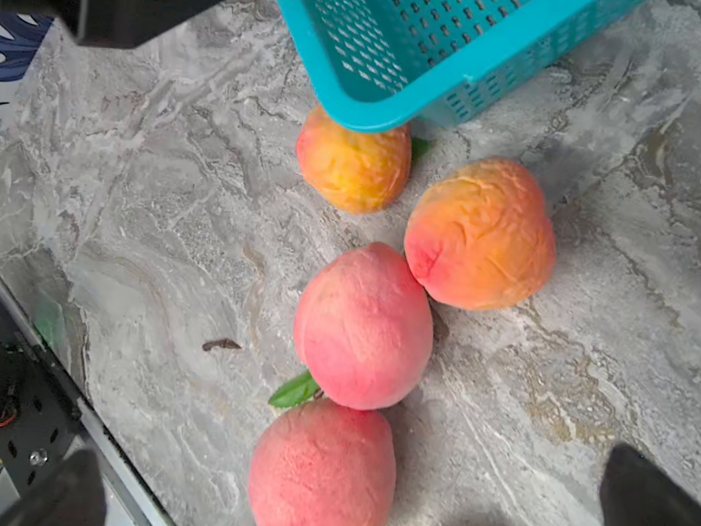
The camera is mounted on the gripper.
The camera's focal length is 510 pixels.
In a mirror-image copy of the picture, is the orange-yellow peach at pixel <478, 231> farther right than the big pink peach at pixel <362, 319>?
no
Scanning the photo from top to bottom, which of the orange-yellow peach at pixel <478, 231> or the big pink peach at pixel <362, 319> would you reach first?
the orange-yellow peach
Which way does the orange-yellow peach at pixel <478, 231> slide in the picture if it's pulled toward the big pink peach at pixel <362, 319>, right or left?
left
